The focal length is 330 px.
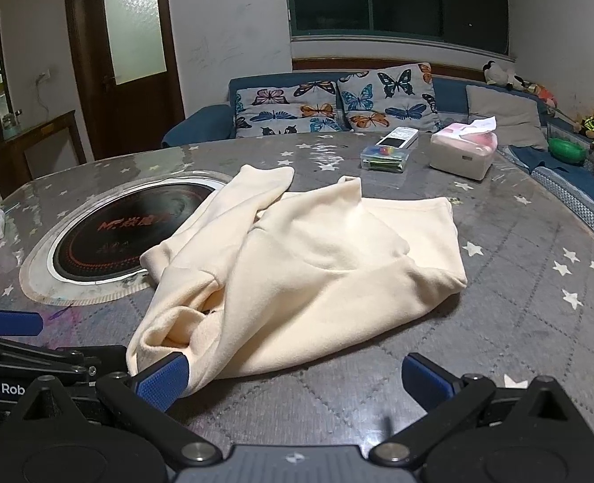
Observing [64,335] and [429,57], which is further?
[429,57]

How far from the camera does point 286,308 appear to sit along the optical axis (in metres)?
0.191

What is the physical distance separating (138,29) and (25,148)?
1.248m

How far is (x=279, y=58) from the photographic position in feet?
6.441

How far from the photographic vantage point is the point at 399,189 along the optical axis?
0.400 meters

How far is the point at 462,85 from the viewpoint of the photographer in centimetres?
185.9

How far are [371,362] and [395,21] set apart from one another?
305.4 cm

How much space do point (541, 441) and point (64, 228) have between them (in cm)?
53.8

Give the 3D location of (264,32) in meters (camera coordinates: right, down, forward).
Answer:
(-0.208, -1.393, 1.862)

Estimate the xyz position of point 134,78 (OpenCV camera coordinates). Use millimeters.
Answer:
(-1294, -1352, 2194)

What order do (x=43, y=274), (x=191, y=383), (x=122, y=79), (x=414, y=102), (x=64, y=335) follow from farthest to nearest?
(x=122, y=79) > (x=414, y=102) > (x=43, y=274) > (x=64, y=335) > (x=191, y=383)

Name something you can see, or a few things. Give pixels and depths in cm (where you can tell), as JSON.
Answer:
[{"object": "remote", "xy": [399, 137], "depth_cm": 56.2}, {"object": "tissue box", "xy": [464, 150], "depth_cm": 41.7}, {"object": "sofa", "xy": [340, 97], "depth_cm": 190.5}, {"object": "small clear box", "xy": [384, 157]}]

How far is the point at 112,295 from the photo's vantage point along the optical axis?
0.264 meters

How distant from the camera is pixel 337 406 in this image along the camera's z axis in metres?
0.166

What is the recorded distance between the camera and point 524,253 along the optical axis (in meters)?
0.274

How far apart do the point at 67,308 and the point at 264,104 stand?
1840 mm

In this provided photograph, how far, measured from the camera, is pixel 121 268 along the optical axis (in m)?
0.304

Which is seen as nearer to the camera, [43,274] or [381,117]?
[43,274]
